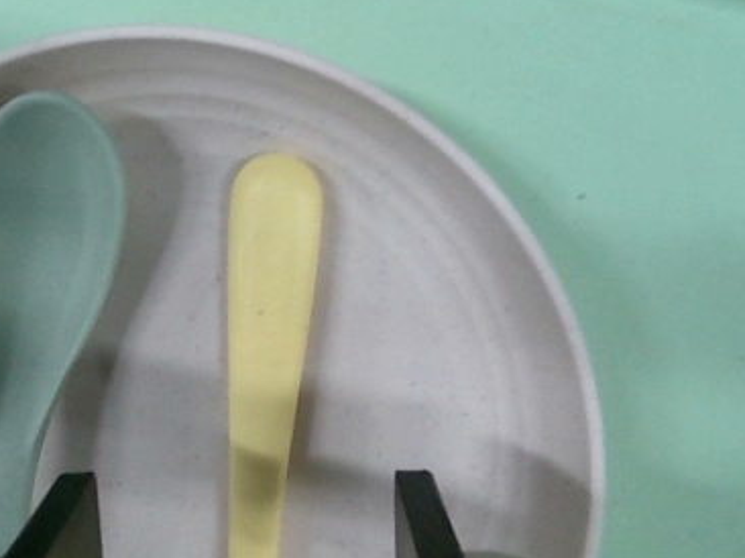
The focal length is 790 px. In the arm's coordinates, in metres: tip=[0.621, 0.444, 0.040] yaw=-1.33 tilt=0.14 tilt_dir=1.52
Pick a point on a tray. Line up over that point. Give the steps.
Tray: at (707, 125)
Going straight down, the gripper lands at: (268, 457)
Gap right in the picture ≈ 0.104 m
Gap up in the picture ≈ 0.079 m
Picture right, in the arm's axes = (cos(yaw), sin(yaw)) = (cos(-1.33), sin(-1.33)) = (0.238, -0.971)
Picture up, in the arm's axes = (-sin(yaw), cos(yaw)) = (0.971, 0.238)
Move = gap right * picture right + gap up * picture up = 0.104 * (0.238, -0.971) + 0.079 * (0.971, 0.238) = (0.101, -0.082) m
New position = tip + move = (0.621, 0.444) + (0.101, -0.082) = (0.722, 0.362) m
Distance to move = sqrt(0.101^2 + (-0.082)^2) = 0.130 m
Already lined up (within 0.02 m)? 0.130 >= 0.02, so no
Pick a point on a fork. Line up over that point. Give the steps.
Fork: at (277, 202)
Going straight down, the gripper lands at: (268, 457)
Gap right in the picture ≈ 0.004 m
Gap up in the picture ≈ 0.062 m
Picture right, in the arm's axes = (cos(yaw), sin(yaw)) = (cos(-1.33), sin(-1.33)) = (0.238, -0.971)
Picture up, in the arm's axes = (-sin(yaw), cos(yaw)) = (0.971, 0.238)
Move = gap right * picture right + gap up * picture up = 0.004 * (0.238, -0.971) + 0.062 * (0.971, 0.238) = (0.061, 0.011) m
New position = tip + move = (0.621, 0.444) + (0.061, 0.011) = (0.682, 0.455) m
Distance to move = sqrt(0.061^2 + 0.011^2) = 0.062 m
Already lined up (within 0.02 m)? 0.062 >= 0.02, so no
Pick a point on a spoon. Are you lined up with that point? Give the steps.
Spoon: at (45, 178)
Going straight down, the gripper lands at: (268, 457)
Gap right in the picture ≈ -0.049 m
Gap up in the picture ≈ 0.069 m
Picture right, in the arm's axes = (cos(yaw), sin(yaw)) = (cos(-1.33), sin(-1.33)) = (0.238, -0.971)
Picture up, in the arm's axes = (-sin(yaw), cos(yaw)) = (0.971, 0.238)
Move = gap right * picture right + gap up * picture up = -0.049 * (0.238, -0.971) + 0.069 * (0.971, 0.238) = (0.055, 0.064) m
New position = tip + move = (0.621, 0.444) + (0.055, 0.064) = (0.676, 0.508) m
Distance to move = sqrt(0.055^2 + 0.064^2) = 0.084 m
Lined up (within 0.02 m)? 0.084 >= 0.02, so no
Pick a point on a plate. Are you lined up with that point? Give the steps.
Plate: at (448, 369)
Going straight down, the gripper lands at: (268, 457)
Gap right in the picture ≈ 0.043 m
Gap up in the picture ≈ 0.020 m
Picture right, in the arm's axes = (cos(yaw), sin(yaw)) = (cos(-1.33), sin(-1.33)) = (0.238, -0.971)
Picture up, in the arm's axes = (-sin(yaw), cos(yaw)) = (0.971, 0.238)
Move = gap right * picture right + gap up * picture up = 0.043 * (0.238, -0.971) + 0.020 * (0.971, 0.238) = (0.030, -0.037) m
New position = tip + move = (0.621, 0.444) + (0.030, -0.037) = (0.651, 0.407) m
Distance to move = sqrt(0.030^2 + (-0.037)^2) = 0.048 m
Lined up (within 0.02 m)? 0.048 >= 0.02, so no
